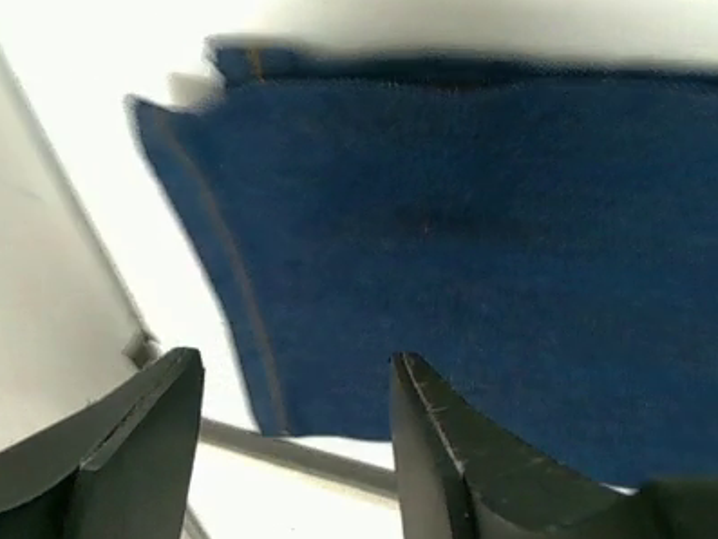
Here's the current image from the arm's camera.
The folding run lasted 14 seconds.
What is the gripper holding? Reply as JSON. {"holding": null}
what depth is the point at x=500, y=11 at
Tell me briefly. Depth: 6.0 in.
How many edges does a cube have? A cube has 12 edges.
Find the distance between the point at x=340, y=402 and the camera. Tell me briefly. Close to 11.3 in.
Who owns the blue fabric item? The photo can't tell me who owns it.
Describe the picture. A dark two-fingered gripper is open near a piece of dark blue, denim-like fabric with orange-brown stitching, lying on a white surface.
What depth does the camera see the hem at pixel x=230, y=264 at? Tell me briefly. Around 9.5 in.
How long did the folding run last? 14 seconds
